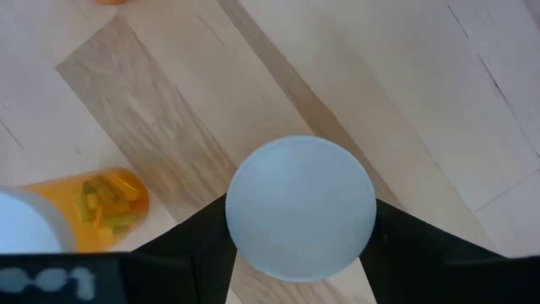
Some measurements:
How broad is the upright pill bottle? No need to be exact. 4 cm
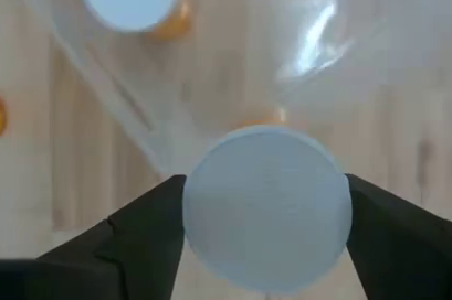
How broad is the white cap? No need to be exact. 4 cm
